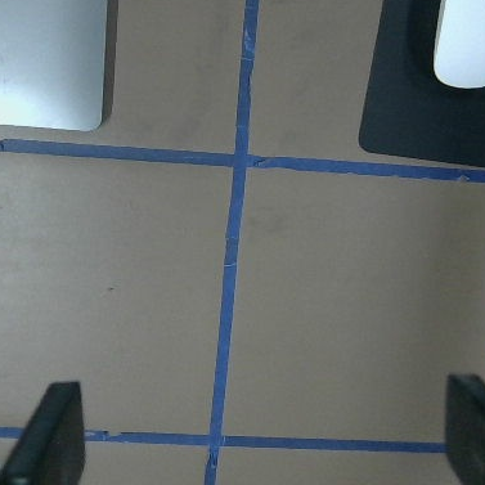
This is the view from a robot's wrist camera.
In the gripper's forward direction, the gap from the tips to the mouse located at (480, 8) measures 0.283 metres.
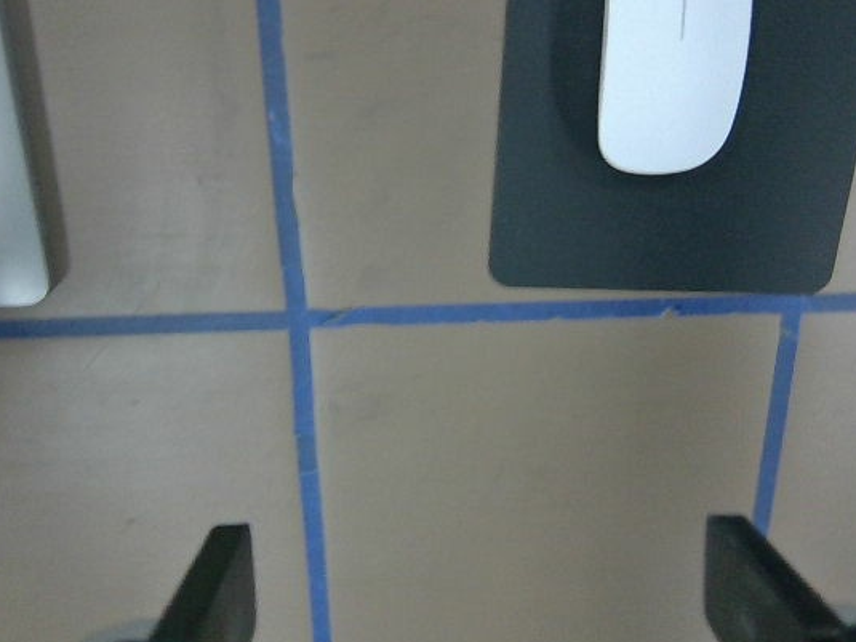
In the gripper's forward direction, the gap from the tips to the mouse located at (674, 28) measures 0.148 metres.
